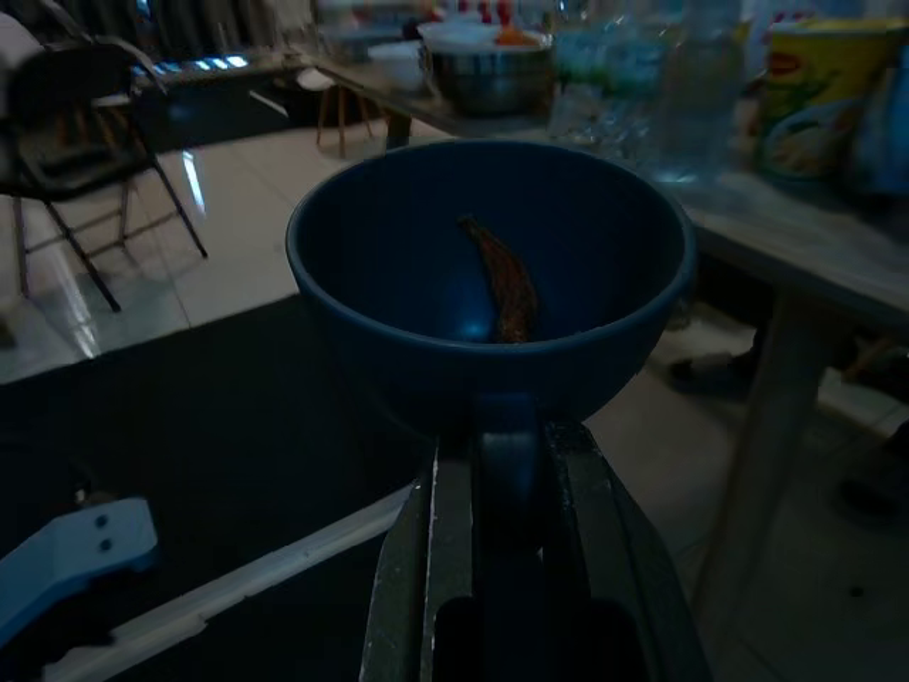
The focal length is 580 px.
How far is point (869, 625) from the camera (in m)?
0.84
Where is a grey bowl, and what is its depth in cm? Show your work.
Pixel: (493, 84)
Opposite edges: (488, 53), (489, 114)
Span in pixels = √((489 − 488)² + (114 − 53)²) = 61 px
True span ≈ 6.7 cm
Distance from the camera = focal length × true span ÷ span in pixels = 580 × 6.7 ÷ 61 = 63.7 cm
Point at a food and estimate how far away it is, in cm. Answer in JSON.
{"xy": [509, 280], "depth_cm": 17.6}
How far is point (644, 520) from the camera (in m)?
0.08
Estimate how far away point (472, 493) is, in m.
0.08
